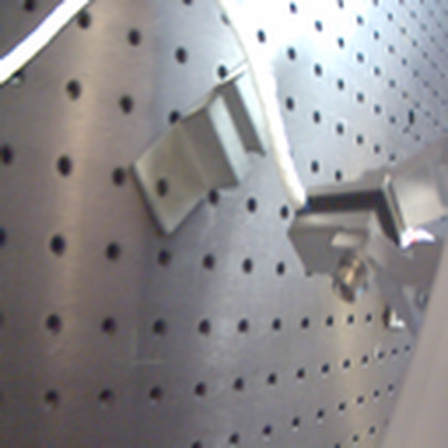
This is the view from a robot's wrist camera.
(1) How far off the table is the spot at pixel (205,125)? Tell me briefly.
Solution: It's 0.022 m up.
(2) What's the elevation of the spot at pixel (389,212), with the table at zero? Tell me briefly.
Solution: Its height is 0.091 m.
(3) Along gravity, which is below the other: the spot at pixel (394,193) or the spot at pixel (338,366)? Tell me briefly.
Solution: It's the spot at pixel (338,366).
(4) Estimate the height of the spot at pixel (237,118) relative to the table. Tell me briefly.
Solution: It's 0.019 m up.
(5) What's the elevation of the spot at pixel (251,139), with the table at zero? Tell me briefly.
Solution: Its height is 0.023 m.
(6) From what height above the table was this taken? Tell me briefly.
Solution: The camera is at 0.151 m.
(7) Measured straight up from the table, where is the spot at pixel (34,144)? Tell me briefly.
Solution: Its height is 0.000 m.
